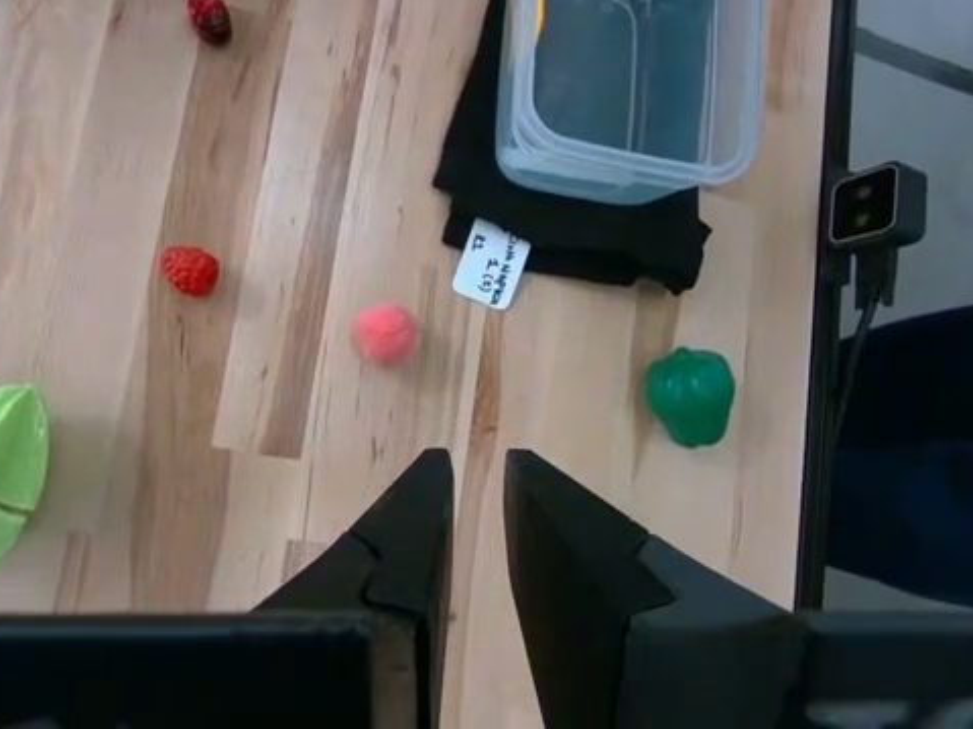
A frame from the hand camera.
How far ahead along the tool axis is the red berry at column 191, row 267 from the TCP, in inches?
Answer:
8.4
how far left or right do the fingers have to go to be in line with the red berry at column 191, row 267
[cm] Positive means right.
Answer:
-12.3
